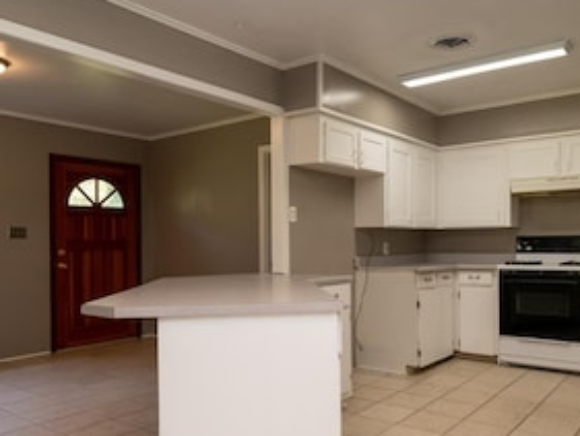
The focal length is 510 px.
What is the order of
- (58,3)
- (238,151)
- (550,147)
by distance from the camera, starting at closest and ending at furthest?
(58,3) < (550,147) < (238,151)

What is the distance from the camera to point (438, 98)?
15.8 ft

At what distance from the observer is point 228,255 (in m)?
5.68

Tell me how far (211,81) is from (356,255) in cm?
198

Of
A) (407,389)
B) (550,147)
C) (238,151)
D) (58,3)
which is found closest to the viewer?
(58,3)

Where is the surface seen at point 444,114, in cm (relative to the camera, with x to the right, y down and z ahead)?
(166, -107, 525)

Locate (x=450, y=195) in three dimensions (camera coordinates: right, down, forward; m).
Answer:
(1.70, -0.22, 5.13)

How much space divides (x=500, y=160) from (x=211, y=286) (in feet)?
11.3

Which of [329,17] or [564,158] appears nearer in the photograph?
[329,17]

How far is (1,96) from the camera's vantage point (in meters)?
5.08

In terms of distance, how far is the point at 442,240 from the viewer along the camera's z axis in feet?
18.0

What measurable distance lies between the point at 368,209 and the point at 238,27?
194 cm

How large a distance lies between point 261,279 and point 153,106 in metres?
3.00

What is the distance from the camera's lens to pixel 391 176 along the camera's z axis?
180 inches

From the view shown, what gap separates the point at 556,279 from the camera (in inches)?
160

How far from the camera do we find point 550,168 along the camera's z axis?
4.48 meters

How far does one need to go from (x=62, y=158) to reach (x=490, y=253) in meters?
4.76

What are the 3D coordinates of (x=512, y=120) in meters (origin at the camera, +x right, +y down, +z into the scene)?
(2.20, -0.93, 4.78)

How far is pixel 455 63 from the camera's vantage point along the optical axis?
3888mm

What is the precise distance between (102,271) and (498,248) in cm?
455

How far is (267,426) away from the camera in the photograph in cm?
183

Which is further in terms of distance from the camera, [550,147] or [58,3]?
[550,147]

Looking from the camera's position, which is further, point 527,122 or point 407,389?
point 527,122
